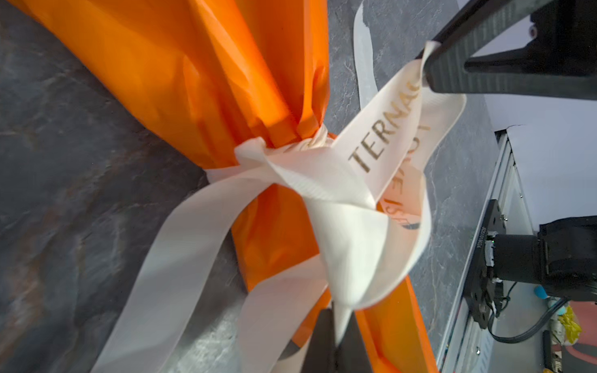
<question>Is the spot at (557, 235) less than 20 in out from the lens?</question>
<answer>Yes</answer>
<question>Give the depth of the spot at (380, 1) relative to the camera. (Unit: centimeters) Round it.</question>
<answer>Approximately 27 cm</answer>
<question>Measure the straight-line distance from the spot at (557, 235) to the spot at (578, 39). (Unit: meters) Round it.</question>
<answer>Approximately 0.32 m</answer>
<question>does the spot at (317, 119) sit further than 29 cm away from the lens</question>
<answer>No</answer>
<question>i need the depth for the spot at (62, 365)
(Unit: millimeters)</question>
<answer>Approximately 114 mm</answer>
